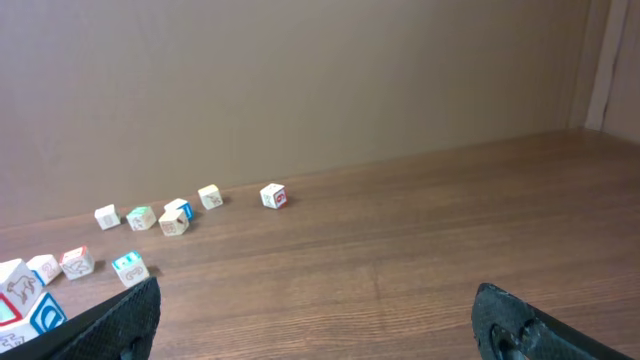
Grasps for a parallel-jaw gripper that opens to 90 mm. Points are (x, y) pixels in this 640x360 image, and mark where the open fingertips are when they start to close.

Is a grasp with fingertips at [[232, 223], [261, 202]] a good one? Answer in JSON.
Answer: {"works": false, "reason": "finger_hits_object"}

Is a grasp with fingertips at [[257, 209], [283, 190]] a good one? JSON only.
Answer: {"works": true}

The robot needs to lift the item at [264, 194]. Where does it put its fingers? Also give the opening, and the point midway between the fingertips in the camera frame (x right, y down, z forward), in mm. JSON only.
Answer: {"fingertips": [[253, 201], [299, 195]], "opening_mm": 80, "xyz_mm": [-69, 32, 553]}

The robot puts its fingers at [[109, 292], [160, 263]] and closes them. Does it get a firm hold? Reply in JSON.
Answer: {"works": true}

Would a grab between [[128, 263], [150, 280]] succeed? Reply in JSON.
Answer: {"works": true}

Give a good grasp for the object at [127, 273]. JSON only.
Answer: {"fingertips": [[113, 285], [153, 263]]}

